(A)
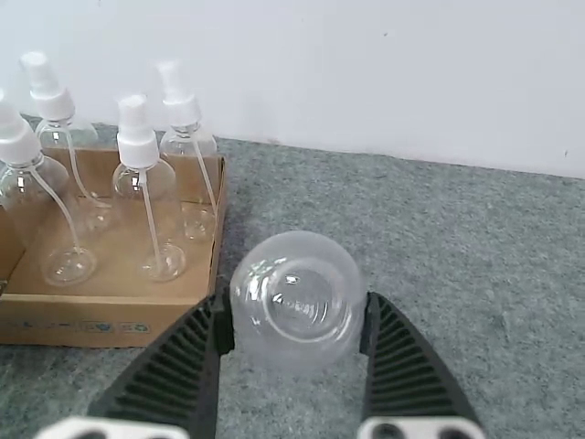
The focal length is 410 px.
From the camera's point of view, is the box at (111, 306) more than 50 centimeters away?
No.
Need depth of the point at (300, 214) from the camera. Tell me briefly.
38.7 centimeters, roughly.
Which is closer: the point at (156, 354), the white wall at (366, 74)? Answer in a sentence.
That would be the point at (156, 354).
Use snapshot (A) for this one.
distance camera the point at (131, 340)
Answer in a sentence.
The camera is 27.1 centimeters from the point at (131, 340).
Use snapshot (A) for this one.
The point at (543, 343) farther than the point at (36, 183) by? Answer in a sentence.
The point at (543, 343) sits 4.5 centimeters further back.
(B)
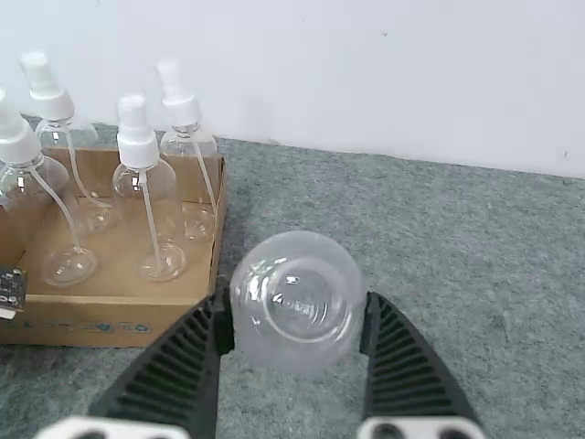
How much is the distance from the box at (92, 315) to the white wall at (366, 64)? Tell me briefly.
About 32.6 centimeters, straight-line.
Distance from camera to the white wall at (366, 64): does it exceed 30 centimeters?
Yes.
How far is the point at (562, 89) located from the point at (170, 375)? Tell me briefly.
About 45.6 centimeters apart.
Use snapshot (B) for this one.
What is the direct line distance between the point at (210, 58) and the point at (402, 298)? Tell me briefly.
Approximately 29.9 centimeters.
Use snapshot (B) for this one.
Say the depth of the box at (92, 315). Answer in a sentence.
I'd estimate 24.9 centimeters.
